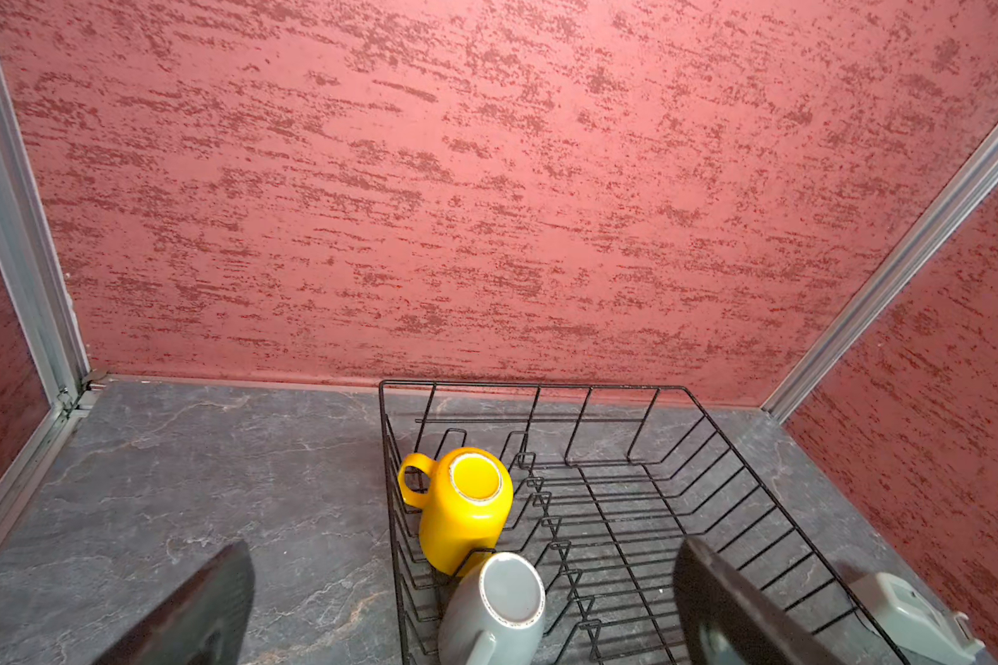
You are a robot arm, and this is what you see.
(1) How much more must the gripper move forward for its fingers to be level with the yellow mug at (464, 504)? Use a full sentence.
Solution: Measured along the approach axis, the fingertips are short of the yellow mug at (464, 504) by 21cm.
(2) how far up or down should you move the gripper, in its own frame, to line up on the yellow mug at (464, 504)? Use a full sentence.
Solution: The up/down move of the end effector in its own frame that lines it up with the yellow mug at (464, 504) is 22cm down.
